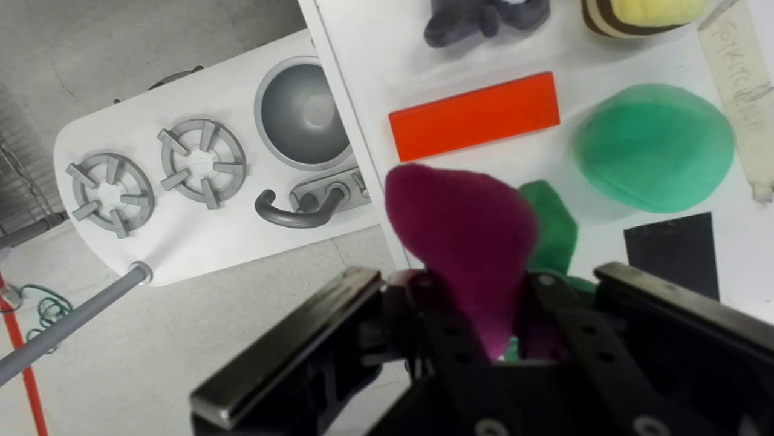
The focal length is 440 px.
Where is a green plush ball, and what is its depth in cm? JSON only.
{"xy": [656, 148], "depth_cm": 20.3}
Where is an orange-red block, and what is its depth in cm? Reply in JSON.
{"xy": [474, 117], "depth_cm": 24.8}
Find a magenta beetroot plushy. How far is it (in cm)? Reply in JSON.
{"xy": [459, 218], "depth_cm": 15.1}
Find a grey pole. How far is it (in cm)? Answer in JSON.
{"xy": [79, 321], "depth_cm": 61.8}
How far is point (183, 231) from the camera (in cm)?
73.1
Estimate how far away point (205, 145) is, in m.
0.660
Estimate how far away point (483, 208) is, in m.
0.151
